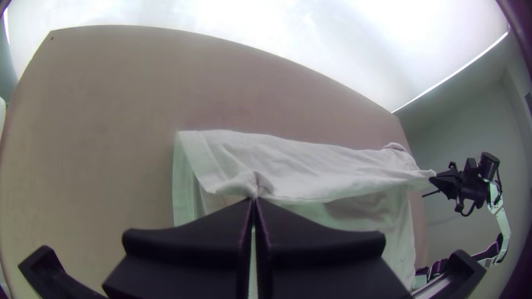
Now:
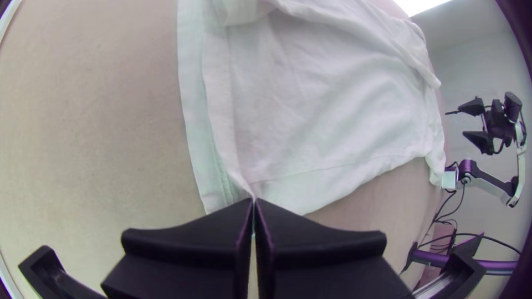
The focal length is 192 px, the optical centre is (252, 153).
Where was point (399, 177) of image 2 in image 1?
out of view
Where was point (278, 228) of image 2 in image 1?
on the gripper
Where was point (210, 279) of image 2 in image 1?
on the gripper
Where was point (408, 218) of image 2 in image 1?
out of view
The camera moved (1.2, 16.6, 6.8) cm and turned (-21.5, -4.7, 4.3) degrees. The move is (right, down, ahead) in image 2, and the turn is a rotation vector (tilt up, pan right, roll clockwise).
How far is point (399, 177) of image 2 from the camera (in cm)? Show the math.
Same point in image 1: out of view, so can't triangulate
Estimated depth ≈ 21.7 cm
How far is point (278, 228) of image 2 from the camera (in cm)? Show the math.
Same point in image 1: it moves with the camera, so can't triangulate
Estimated depth ≈ 5.7 cm
